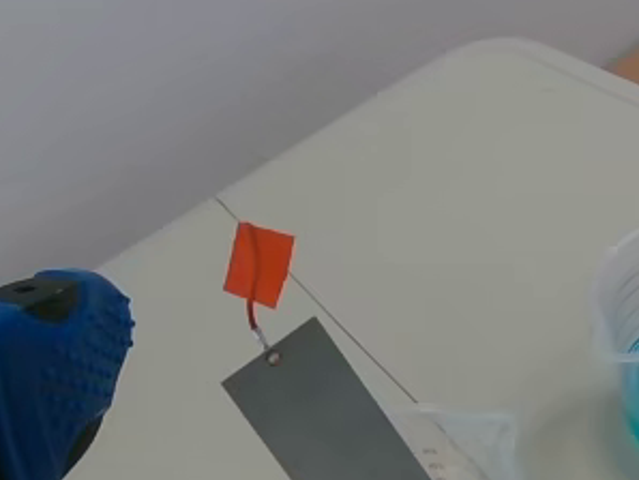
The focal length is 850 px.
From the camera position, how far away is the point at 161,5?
0.706 metres

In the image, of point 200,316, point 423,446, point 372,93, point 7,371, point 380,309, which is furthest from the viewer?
point 372,93

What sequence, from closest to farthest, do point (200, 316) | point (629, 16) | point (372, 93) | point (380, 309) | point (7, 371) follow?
1. point (7, 371)
2. point (380, 309)
3. point (200, 316)
4. point (372, 93)
5. point (629, 16)

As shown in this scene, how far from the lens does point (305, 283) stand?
0.534 m

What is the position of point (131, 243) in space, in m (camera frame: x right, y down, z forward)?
(-0.170, 0.004, 0.787)

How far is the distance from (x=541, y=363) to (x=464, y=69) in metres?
0.305

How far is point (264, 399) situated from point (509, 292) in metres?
0.202

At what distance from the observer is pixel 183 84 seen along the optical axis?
0.745 m

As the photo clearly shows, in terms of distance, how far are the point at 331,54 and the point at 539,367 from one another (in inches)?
18.06

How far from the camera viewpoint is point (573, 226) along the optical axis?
1.626 ft

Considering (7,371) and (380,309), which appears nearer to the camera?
(7,371)

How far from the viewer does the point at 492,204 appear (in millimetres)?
533

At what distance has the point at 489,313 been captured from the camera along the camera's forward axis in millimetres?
465

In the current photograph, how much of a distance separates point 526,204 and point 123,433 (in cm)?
27.8

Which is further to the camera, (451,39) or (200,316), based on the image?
(451,39)

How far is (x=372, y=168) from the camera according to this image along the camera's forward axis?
1.979 feet

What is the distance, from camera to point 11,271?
0.744 metres

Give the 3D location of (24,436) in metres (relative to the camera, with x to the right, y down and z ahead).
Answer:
(-0.033, 0.022, 0.096)

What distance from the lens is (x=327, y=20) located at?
30.90 inches

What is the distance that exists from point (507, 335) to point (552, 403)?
0.176ft

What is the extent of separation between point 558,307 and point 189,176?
42.8 cm

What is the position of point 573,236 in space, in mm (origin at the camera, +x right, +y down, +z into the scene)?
(150, -2, 488)
